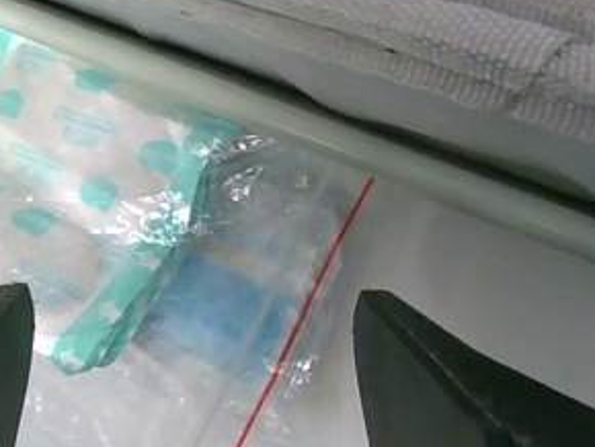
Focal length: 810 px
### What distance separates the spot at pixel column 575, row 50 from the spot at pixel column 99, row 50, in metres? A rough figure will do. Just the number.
0.08

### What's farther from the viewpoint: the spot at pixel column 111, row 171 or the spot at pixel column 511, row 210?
spot at pixel column 111, row 171

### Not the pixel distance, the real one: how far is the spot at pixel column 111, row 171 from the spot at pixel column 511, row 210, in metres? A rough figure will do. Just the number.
0.11

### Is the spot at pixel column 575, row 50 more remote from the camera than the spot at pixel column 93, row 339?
No

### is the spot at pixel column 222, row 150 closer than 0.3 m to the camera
Yes

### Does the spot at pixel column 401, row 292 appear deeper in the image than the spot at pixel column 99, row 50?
Yes

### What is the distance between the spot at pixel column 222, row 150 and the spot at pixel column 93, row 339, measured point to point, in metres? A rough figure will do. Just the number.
0.05

